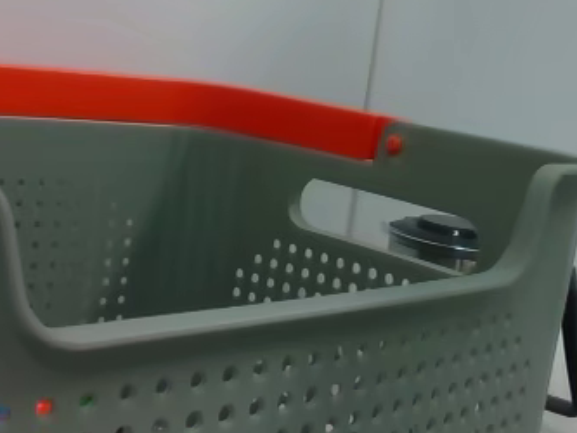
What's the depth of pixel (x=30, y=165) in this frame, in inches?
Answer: Roughly 20 inches.
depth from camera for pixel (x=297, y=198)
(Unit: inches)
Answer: Roughly 21 inches.
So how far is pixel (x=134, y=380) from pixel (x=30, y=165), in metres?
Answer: Roughly 0.27 metres.
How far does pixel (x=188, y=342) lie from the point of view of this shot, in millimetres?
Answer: Roughly 248 millimetres.
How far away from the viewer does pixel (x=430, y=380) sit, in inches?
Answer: Roughly 13 inches.
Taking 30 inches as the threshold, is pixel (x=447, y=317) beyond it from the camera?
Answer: No.
